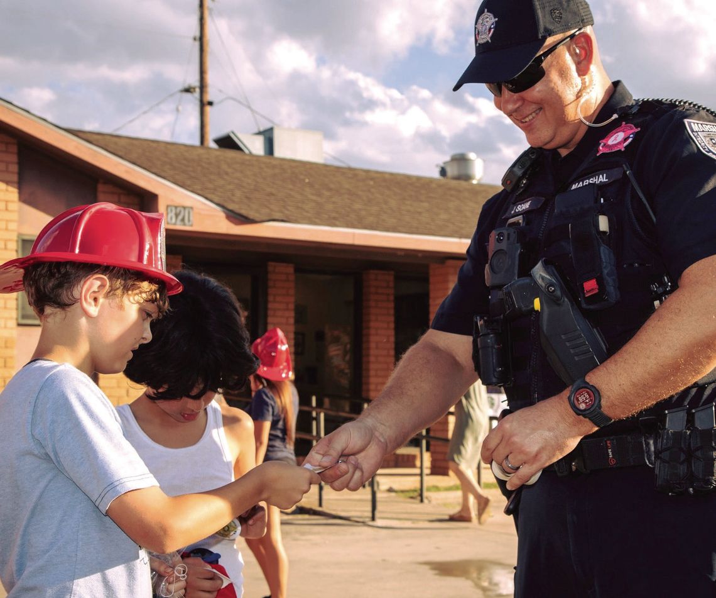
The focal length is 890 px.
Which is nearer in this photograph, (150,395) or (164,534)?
(164,534)

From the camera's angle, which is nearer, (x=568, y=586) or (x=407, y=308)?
(x=568, y=586)

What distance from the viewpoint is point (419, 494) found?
12.1 metres

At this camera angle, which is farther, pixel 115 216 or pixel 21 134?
pixel 21 134

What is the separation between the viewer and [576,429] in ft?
7.68

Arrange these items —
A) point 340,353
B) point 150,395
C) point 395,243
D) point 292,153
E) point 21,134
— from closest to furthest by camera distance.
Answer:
point 150,395
point 21,134
point 395,243
point 340,353
point 292,153

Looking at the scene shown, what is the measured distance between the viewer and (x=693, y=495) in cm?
235

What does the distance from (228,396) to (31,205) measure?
12.0 feet

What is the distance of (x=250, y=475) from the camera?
100 inches

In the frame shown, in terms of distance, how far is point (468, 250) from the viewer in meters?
3.29

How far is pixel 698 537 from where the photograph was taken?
2.33m

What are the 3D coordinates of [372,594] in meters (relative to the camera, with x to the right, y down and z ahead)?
(0.11, 2.27, 6.84)

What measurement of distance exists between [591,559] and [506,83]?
1.44 metres

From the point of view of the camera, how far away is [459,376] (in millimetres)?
3193

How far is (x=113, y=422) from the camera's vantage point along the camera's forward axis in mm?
2307

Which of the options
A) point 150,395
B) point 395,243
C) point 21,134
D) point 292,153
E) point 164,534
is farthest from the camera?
point 292,153

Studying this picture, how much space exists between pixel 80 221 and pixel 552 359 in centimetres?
138

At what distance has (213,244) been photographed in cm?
1114

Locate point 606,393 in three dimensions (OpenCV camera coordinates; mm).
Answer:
(639, 242, 2291)

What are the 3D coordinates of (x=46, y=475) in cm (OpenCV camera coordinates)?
(-78, 44, 224)

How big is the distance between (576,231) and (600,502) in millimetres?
766

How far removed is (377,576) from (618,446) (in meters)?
5.27

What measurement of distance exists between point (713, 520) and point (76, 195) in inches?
357
